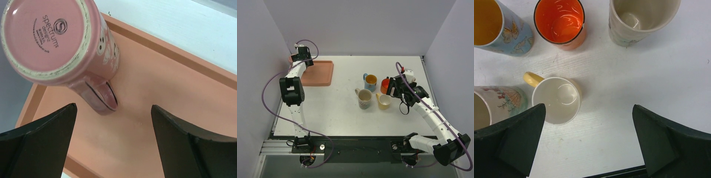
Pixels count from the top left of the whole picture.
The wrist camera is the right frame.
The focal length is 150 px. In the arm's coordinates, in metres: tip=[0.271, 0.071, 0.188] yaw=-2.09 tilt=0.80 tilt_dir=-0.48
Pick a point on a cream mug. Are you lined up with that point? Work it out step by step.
Cream mug: at (640, 15)
Where the gripper would land if it went straight down: (592, 90)
Error right in the image ≈ 0.098 m
Error up in the image ≈ 0.160 m
Image right, in the arm's axes = (cos(yaw), sin(yaw)) = (cos(-2.09), sin(-2.09)) = (-0.496, -0.868)
Image up, in the arm's axes = (-sin(yaw), cos(yaw)) = (0.868, -0.496)
Move = error right × image right + error up × image up = 0.098 × (-0.496, -0.868) + 0.160 × (0.868, -0.496) = (0.090, -0.164) m
New position = tip + move = (0.271, 0.071) + (0.090, -0.164) = (0.361, -0.093) m
Length of the move = √(0.090² + (-0.164)²) = 0.187 m
Lined up (within 0.02 m)? 0.187 ≥ 0.02, so no
